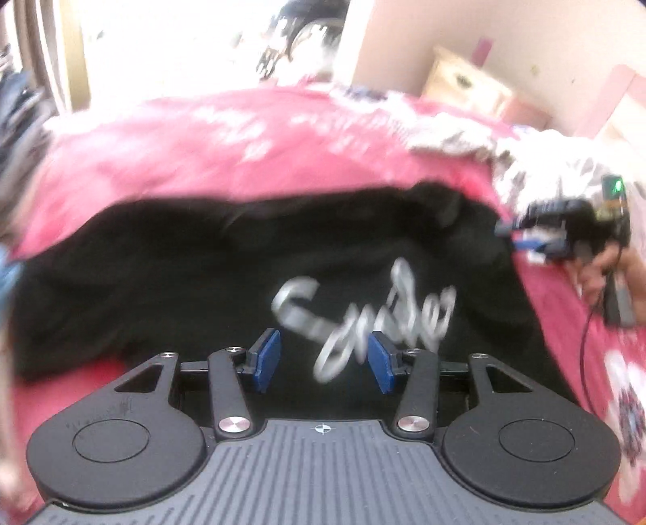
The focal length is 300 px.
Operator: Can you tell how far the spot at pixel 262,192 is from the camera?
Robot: About 33.0 cm from the camera.
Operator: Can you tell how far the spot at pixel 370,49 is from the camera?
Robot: About 126.6 cm from the camera.
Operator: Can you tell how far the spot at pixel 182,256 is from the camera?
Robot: About 25.5 cm from the camera.
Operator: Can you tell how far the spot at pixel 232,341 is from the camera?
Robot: About 21.7 cm from the camera.
